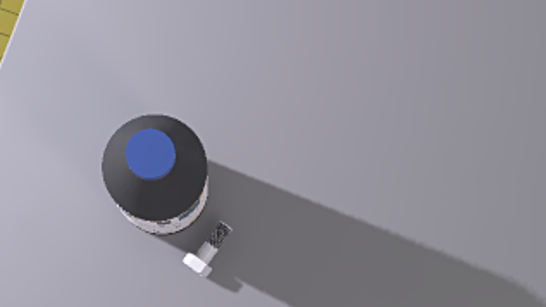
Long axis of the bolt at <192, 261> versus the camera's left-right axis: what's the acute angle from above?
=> 54°
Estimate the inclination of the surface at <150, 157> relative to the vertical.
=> 90°
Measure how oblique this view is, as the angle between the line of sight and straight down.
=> 9°
